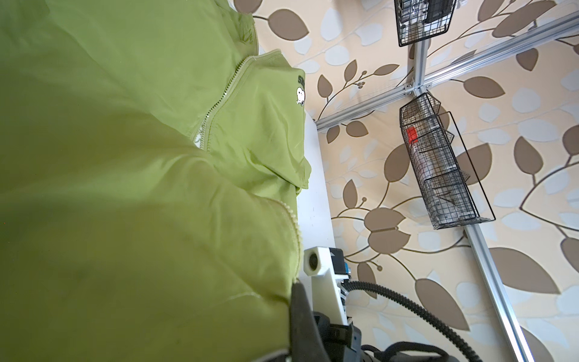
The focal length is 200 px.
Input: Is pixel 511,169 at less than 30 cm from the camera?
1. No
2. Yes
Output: 1
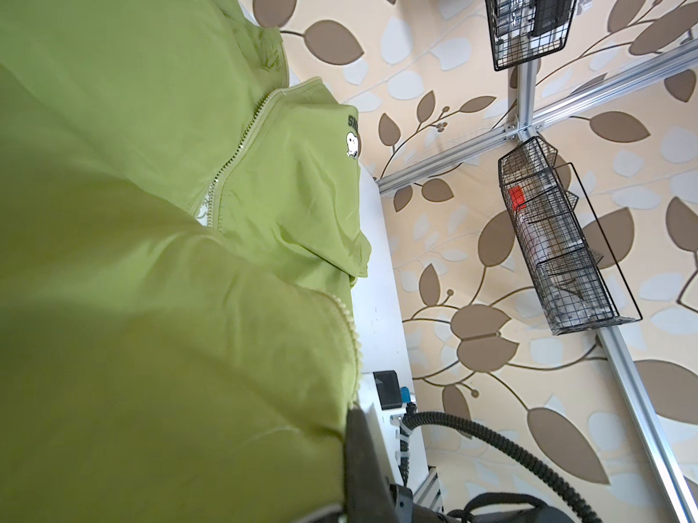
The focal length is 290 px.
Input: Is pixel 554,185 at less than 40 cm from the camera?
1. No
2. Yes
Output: 1
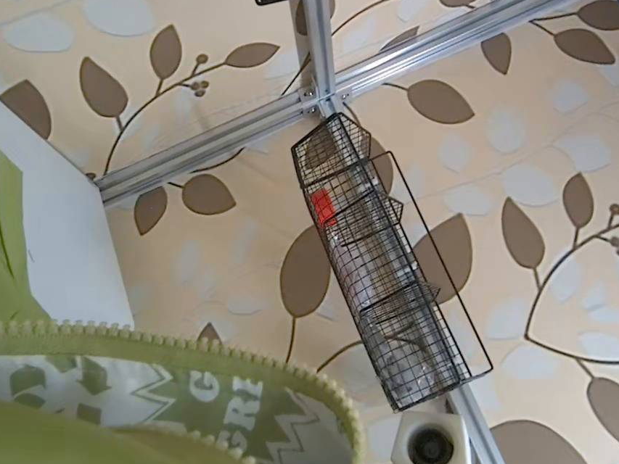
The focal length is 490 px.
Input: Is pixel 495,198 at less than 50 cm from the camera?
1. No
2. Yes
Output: 1
